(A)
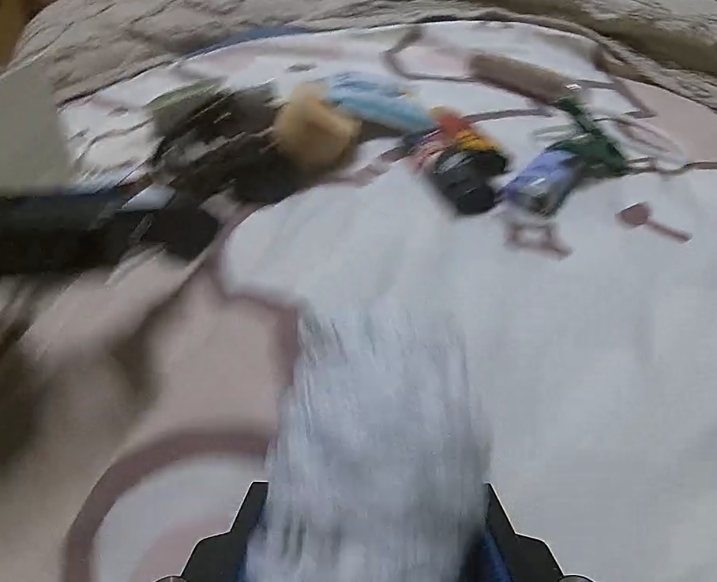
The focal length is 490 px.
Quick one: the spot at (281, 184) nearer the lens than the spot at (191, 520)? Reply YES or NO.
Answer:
NO
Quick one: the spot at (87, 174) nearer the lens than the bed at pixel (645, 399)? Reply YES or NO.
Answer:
NO
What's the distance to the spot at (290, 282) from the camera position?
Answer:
Approx. 18.3 cm
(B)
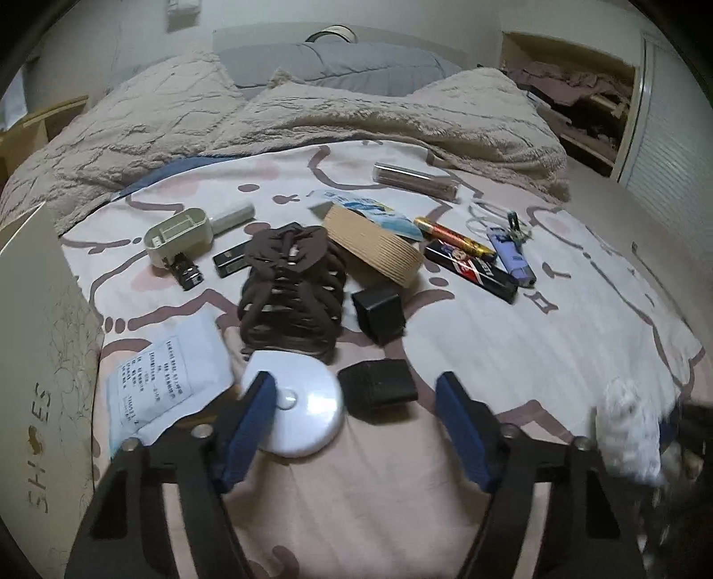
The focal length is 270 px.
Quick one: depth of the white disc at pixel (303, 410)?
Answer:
Approx. 11.1 cm
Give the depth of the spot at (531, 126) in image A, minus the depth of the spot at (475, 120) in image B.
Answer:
-7.6 cm
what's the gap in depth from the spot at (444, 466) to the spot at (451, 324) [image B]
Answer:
Approx. 5.9 cm
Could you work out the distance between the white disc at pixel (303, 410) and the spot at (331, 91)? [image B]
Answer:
Approx. 62.3 cm
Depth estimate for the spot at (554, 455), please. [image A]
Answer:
Approx. 11.5 cm
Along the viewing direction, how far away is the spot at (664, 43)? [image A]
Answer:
Approx. 31.5 cm
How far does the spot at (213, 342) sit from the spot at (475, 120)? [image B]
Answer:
Approx. 48.9 cm
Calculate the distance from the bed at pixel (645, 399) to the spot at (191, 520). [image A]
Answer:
Approx. 13.3 cm
